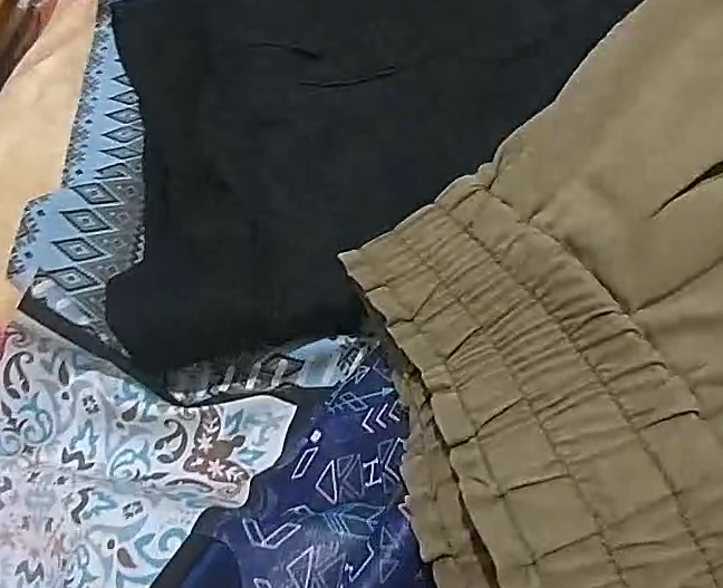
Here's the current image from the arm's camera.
Input: please estimate depth for pixel <355, 547>
Answer in centimetres.
Output: 17.0cm
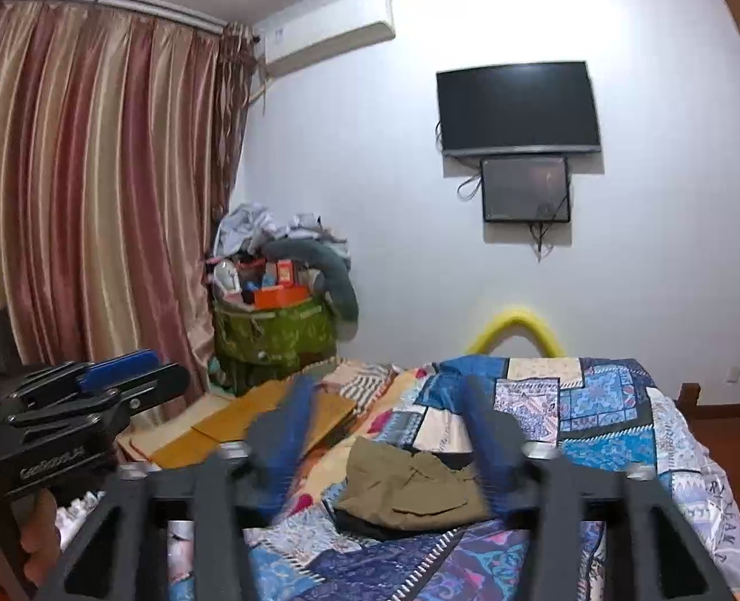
Input: please estimate depth for pixel <660, 238>
Answer in centimetres.
Output: 116.5cm
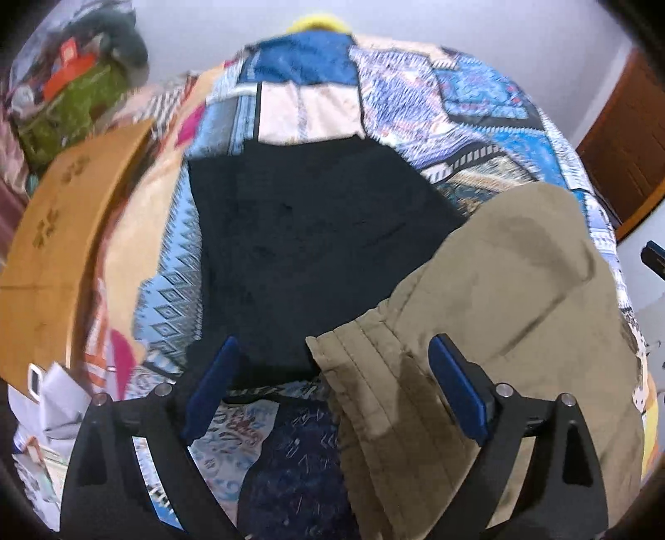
Input: please estimate depth for pixel <530, 415>
Answer in centimetres.
Output: 5.1cm
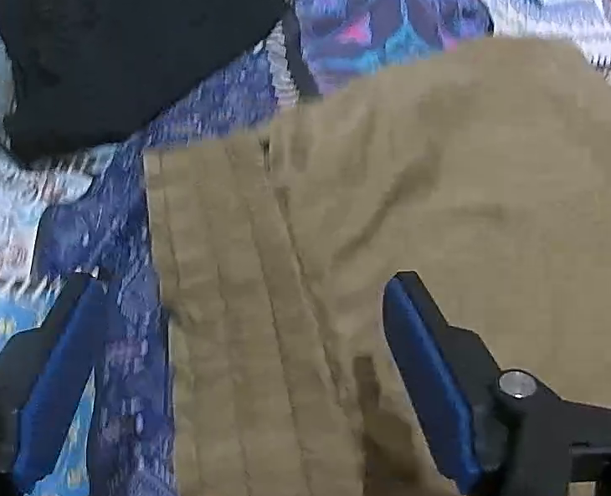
Input: please estimate depth for pixel <277, 140>
Answer in centimetres.
Output: 22.0cm
